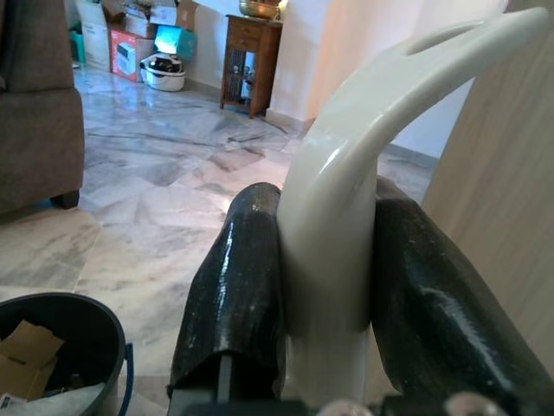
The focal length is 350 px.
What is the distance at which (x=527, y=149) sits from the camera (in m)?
0.48

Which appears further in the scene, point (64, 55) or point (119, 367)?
point (64, 55)

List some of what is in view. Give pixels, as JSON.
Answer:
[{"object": "white dustpan handle", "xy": [363, 147]}]

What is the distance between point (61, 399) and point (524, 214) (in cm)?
78.7

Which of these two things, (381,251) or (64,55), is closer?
(381,251)

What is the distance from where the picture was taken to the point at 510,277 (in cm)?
54.3

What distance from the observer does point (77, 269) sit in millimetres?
1041

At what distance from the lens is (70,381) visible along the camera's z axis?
658 millimetres

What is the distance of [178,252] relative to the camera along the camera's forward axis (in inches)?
46.57

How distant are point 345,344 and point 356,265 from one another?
0.02m

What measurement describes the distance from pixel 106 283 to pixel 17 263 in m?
0.28

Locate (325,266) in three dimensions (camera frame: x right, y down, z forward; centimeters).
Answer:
(0.9, 1.2, 6.6)

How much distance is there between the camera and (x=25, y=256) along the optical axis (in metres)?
1.06

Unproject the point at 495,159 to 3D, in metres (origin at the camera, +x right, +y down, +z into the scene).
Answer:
(0.312, -0.062, 0.502)

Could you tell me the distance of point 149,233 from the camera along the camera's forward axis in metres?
1.25

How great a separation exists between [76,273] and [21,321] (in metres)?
0.47

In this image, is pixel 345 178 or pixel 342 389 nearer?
pixel 345 178

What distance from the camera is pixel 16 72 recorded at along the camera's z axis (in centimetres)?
95.2
